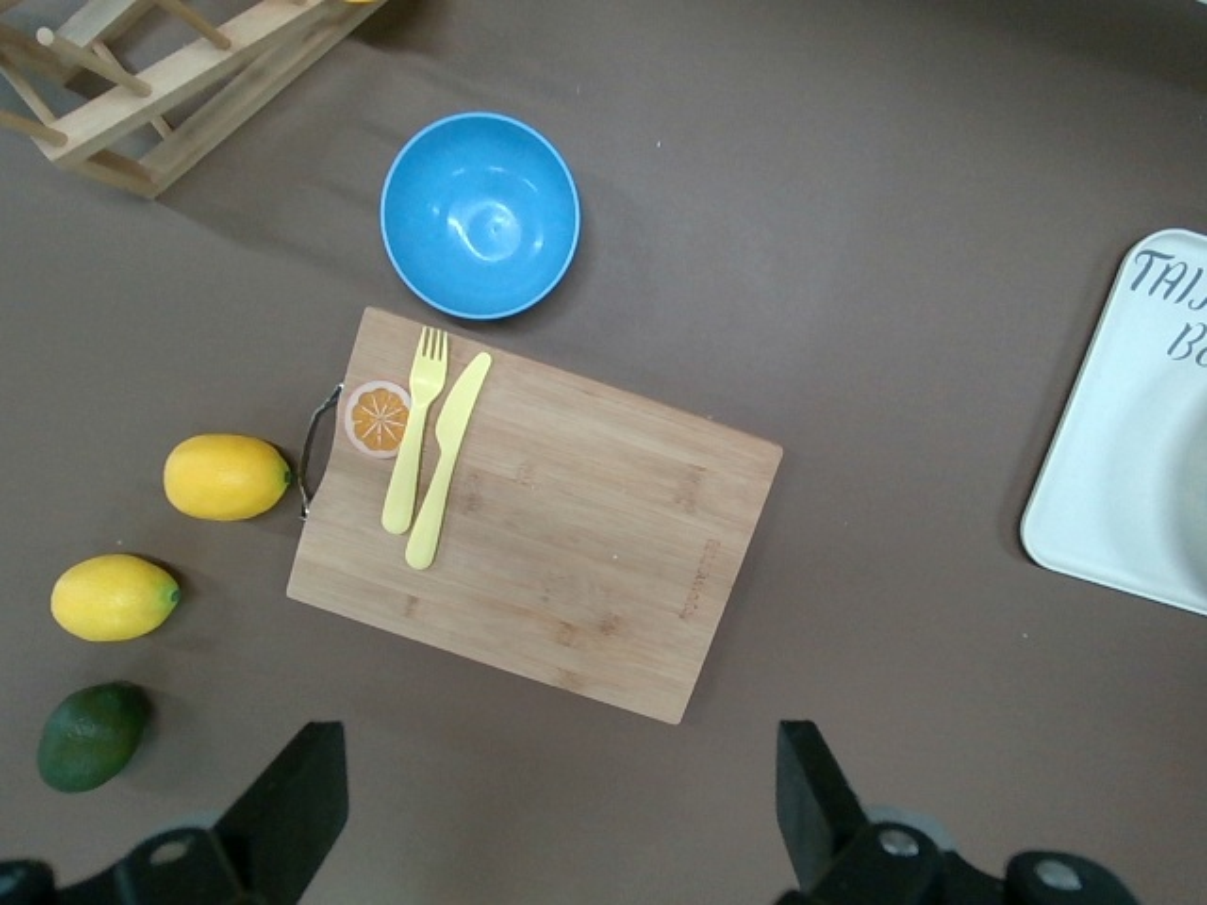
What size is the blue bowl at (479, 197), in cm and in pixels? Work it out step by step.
Real size: about 13.4 cm
Edge pixels: (480, 114), (480, 317)
Apparent size = 317 - 114 = 203 px
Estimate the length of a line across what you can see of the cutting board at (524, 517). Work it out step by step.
Real size: about 32.2 cm
Edge pixels: (331, 451), (731, 588)
Apparent size = sqrt((731 - 331)^2 + (588 - 451)^2) = 423 px
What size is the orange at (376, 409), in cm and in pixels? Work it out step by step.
Real size: about 5.6 cm
Edge pixels: (366, 452), (384, 381)
Apparent size = sqrt((384 - 366)^2 + (452 - 381)^2) = 73 px
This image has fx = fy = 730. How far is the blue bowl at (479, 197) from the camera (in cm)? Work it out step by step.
Distance from the camera = focal length * real size / apparent size = 730 * 13.4 / 203 = 48.2 cm
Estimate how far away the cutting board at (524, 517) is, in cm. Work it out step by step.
Distance from the camera = focal length * real size / apparent size = 730 * 32.2 / 423 = 55.6 cm
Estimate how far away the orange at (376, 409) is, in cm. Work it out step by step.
Distance from the camera = focal length * real size / apparent size = 730 * 5.6 / 73 = 56.0 cm
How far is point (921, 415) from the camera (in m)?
0.56
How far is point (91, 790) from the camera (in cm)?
61.5
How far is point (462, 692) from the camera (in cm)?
59.5
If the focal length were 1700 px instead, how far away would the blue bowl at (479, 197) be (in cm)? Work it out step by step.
Distance from the camera = focal length * real size / apparent size = 1700 * 13.4 / 203 = 112.2 cm
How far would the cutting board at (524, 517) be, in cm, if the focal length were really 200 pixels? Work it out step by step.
Distance from the camera = focal length * real size / apparent size = 200 * 32.2 / 423 = 15.2 cm
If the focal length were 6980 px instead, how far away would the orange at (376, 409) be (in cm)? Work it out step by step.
Distance from the camera = focal length * real size / apparent size = 6980 * 5.6 / 73 = 535.5 cm
